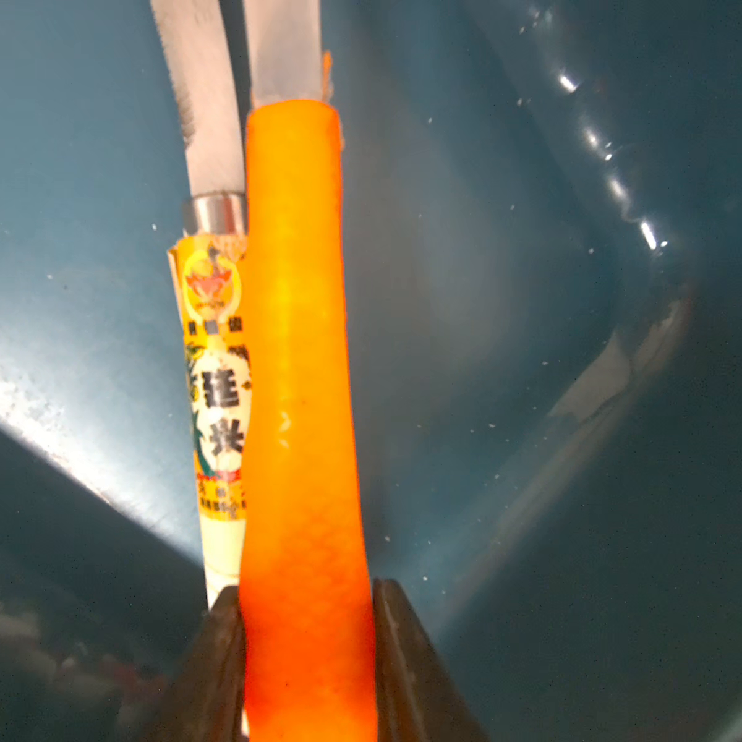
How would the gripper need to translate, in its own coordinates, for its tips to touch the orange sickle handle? That's 0.1 inches left, 0.8 inches up and 0.4 inches back.
